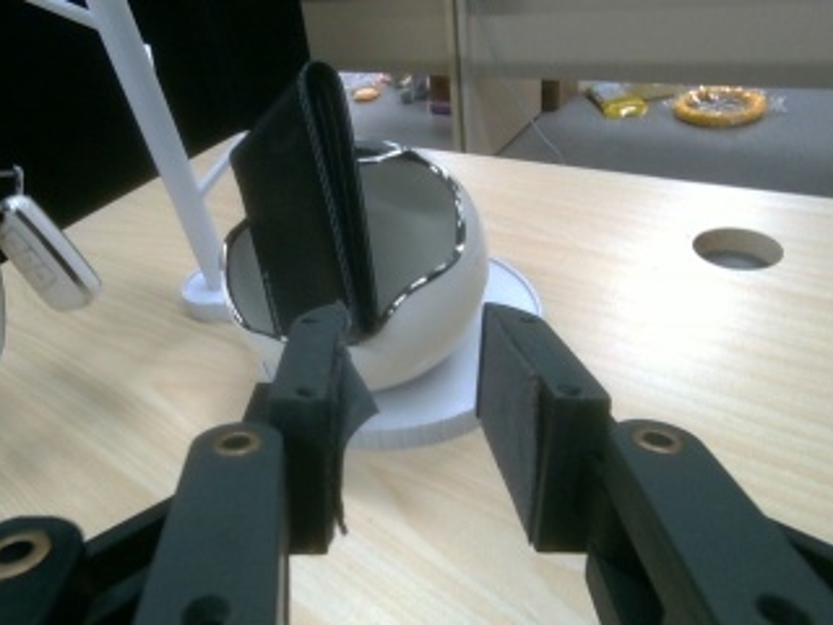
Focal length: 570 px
**Question:** I'm wondering how far the key fob near (42, 253) is from the white bowl near (420, 212). [inches] A rough figure will do.
**Answer:** It's about 8 inches.

**Question:** Find which of the black wallet and the key fob near (42, 253) lies farther from the camera.
**Answer:** That's the key fob.

**Question:** Wider than 2 inches? I mean the key fob near (42, 253). (yes/no)
**Answer:** no

**Question:** How far off is the white bowl from whoever took this picture? [inches] A rough figure will do.
**Answer:** Close to 12 inches.

